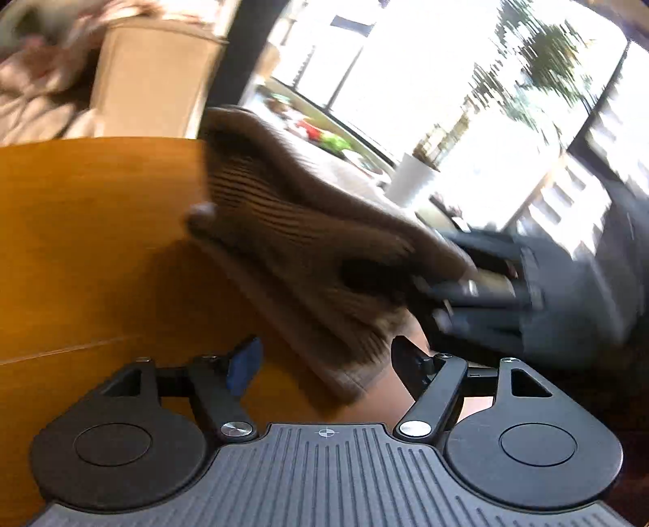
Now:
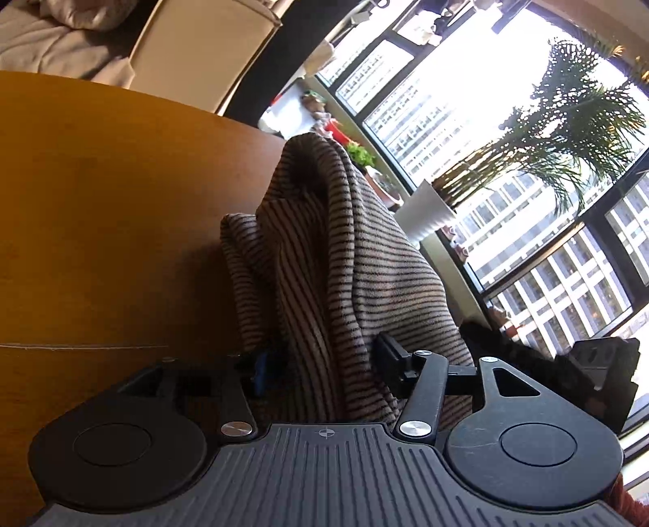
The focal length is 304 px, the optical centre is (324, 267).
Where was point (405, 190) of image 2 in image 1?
[387, 165]
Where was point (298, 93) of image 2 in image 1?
[262, 99]
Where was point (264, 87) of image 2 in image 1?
[226, 103]
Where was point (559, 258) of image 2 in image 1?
[555, 193]
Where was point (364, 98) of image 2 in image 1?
[328, 89]
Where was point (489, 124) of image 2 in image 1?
[453, 82]
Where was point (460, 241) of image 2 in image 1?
[453, 202]
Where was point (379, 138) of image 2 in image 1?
[351, 122]
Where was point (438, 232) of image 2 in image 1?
[432, 199]
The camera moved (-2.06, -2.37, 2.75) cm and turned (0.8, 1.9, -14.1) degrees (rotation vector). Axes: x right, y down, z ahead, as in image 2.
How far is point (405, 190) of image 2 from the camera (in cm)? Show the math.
Match in image 1: (387, 165)
Lens distortion: small
With the camera's turn undone = (387, 165) rotated by (-0.8, -1.9, 14.1) degrees = (399, 187)
Shift in x = 399 − 405 = -6 px, too small to triangulate
Depth ≈ 228.0 cm
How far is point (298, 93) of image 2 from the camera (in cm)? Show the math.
Match in image 1: (262, 99)
Lens distortion: too large to triangulate
Depth ≈ 283.6 cm
